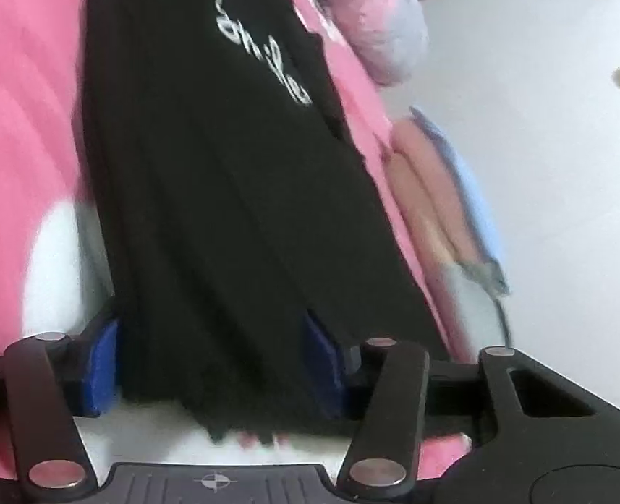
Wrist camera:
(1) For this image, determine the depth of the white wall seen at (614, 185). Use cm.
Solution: The camera is 155.0 cm from the white wall seen at (614, 185).
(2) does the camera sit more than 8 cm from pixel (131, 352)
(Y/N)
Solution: Y
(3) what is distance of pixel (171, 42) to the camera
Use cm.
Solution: Close to 24.7 cm.
